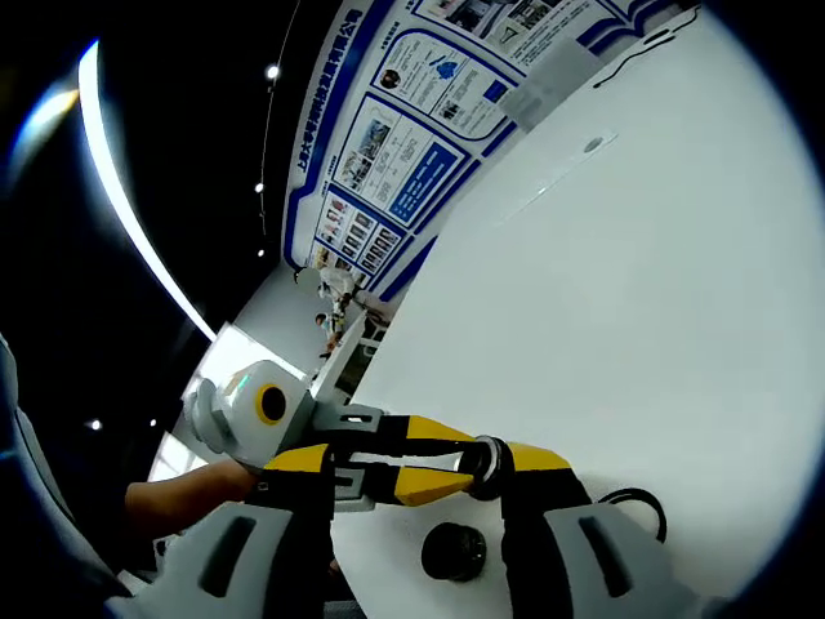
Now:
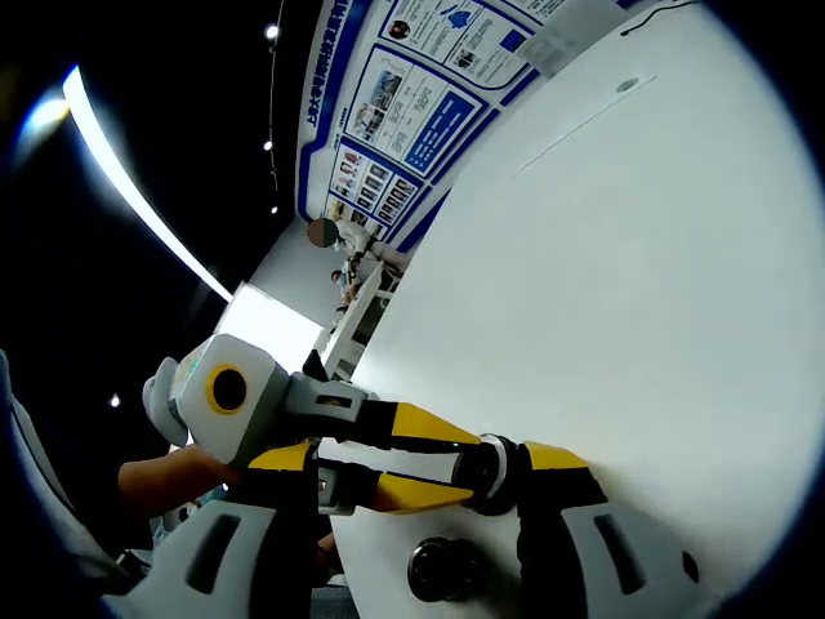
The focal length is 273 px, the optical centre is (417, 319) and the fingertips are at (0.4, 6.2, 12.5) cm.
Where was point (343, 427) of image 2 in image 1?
[365, 436]
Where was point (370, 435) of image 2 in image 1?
[387, 441]
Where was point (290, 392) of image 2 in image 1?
[316, 413]
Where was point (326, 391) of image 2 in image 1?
[348, 411]
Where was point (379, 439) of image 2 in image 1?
[394, 446]
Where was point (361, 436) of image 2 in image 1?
[379, 444]
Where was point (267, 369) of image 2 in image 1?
[301, 390]
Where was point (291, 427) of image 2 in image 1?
[318, 441]
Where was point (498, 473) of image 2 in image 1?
[490, 464]
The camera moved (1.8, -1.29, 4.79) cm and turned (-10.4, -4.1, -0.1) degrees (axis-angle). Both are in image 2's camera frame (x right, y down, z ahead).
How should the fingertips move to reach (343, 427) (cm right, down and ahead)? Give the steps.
In image 1: (365, 436)
Lens distortion: small
With the camera's turn undone = (365, 436) rotated by (10.4, 4.1, 0.1) degrees = (387, 380)
Disparity in y = 380 − 427 = -47 px
Pixels from centre = 380 − 319 = 61 px
Depth = (focal length × move down − pixels from centre × move ahead) / disparity = (273 × (-1.29) − 61 × 4.79) / (-47) = (-352.17 − 292.19) / (-47) = -644.36 / (-47) = 13.7 cm
Right of the camera ≈ -4.1 cm
Down from the camera ≈ 5.9 cm
From the fingertips = (right, down, depth) − fingertips = (-4.1, 5.9, 13.7) − (0.4, 6.2, 12.5) = (-4.5, -0.3, 1.2) cm
Between the fingers? maybe
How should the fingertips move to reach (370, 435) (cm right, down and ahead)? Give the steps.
In image 1: (387, 441)
Lens distortion: small
With the camera's turn undone = (387, 441) rotated by (10.4, 4.1, 0.1) degrees = (408, 385)
Disparity in y = 385 − 435 = -50 px
Pixels from centre = 385 − 319 = 66 px
Depth = (focal length × move down − pixels from centre × move ahead) / disparity = (273 × (-1.29) − 66 × 4.79) / (-50) = (-352.17 − 316.14) / (-50) = -668.31 / (-50) = 13.4 cm
Right of the camera ≈ -2.5 cm
Down from the camera ≈ 6.2 cm
From the fingertips = (right, down, depth) − fingertips = (-2.5, 6.2, 13.4) − (0.4, 6.2, 12.5) = (-2.9, 0.0, 0.9) cm
Between the fingers? maybe
